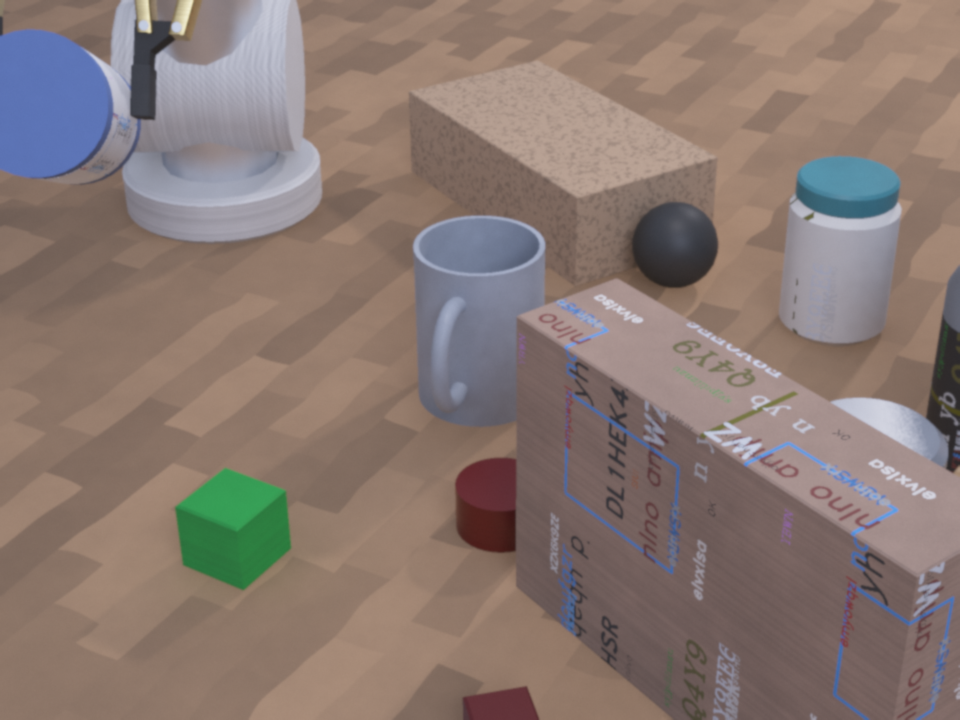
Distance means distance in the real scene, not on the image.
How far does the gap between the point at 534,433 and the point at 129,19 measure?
0.514 m

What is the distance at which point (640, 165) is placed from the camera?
1067mm

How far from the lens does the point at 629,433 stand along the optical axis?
670 millimetres

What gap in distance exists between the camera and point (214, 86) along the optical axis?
1.077 meters

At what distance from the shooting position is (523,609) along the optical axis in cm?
78.1

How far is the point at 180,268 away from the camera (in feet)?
3.577

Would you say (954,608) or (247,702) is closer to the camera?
(954,608)

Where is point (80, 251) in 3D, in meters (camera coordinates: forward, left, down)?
(1.114, 0.280, -0.076)

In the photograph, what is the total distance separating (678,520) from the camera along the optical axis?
661 millimetres

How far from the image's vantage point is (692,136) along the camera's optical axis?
4.176ft

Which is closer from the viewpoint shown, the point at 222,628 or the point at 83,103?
the point at 83,103

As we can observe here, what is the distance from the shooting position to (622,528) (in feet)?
2.290

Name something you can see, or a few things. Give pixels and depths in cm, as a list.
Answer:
- ball (675, 244): 102.2 cm
- bottle (61, 111): 67.4 cm

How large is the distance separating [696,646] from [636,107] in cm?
72.7

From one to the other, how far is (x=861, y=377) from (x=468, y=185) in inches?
13.10

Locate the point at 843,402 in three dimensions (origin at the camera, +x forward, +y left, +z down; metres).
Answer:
(0.713, -0.163, 0.019)

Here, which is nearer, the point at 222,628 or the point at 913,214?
the point at 222,628

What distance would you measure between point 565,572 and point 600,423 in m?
0.098
